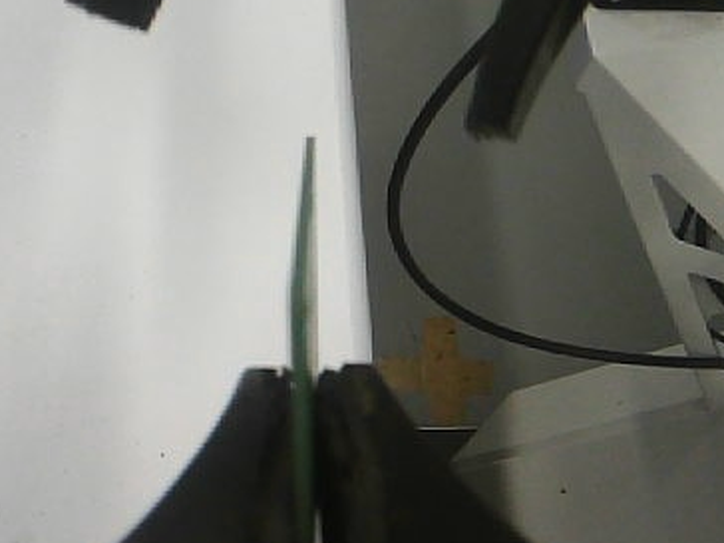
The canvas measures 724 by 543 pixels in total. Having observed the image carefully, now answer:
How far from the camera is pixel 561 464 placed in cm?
71.8

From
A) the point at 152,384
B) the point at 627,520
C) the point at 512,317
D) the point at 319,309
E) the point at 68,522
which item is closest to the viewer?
the point at 68,522

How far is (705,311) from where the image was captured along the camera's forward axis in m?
0.524

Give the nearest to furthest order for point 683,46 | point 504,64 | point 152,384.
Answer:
1. point 504,64
2. point 152,384
3. point 683,46

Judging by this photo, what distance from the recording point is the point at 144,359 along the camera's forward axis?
0.322m

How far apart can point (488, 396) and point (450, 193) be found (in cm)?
27.6

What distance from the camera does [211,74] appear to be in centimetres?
37.7

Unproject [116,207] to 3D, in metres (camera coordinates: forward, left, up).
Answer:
(0.343, 0.088, 0.023)

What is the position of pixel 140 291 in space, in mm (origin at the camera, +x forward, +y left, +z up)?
(332, 76, -7)

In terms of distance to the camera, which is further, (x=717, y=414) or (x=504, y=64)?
(x=717, y=414)

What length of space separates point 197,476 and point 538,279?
1158 millimetres

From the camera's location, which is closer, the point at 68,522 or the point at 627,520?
the point at 68,522

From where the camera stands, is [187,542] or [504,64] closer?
[187,542]

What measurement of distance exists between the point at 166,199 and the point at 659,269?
0.273m

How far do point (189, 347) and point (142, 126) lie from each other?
0.090 m

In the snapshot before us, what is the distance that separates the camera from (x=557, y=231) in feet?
4.149

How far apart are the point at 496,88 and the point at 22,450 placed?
0.718 ft

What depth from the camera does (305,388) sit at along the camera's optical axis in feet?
0.398

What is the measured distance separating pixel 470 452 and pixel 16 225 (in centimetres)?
65.9

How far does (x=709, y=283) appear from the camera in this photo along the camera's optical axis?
51.5cm

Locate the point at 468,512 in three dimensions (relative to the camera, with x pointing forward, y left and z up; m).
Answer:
(0.088, -0.009, -0.021)

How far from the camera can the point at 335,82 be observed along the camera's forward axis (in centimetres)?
38.6

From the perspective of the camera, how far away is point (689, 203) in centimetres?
48.8
